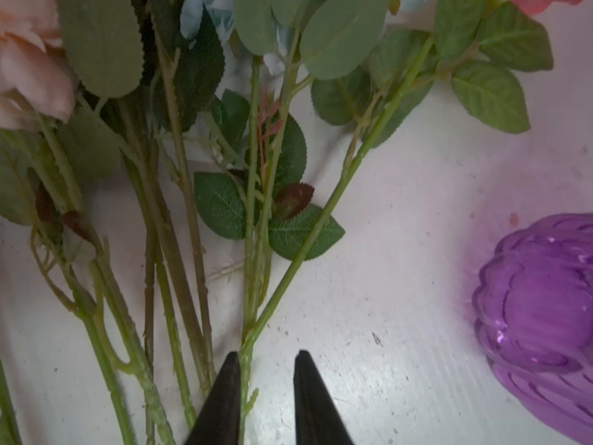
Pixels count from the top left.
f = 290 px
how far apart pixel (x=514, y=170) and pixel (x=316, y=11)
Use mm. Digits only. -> 155
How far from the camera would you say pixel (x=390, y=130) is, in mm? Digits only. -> 169
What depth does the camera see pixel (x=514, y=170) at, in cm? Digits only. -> 19.4
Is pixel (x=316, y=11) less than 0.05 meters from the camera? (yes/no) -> no
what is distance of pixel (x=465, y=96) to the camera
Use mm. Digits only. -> 160
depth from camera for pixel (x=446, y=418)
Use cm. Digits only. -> 18.5
